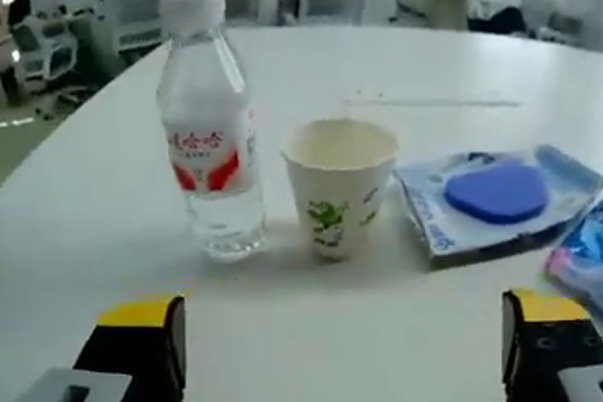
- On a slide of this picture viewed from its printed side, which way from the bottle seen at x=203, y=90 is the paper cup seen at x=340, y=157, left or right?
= right
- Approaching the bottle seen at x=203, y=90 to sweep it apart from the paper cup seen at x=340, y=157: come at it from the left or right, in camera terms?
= right
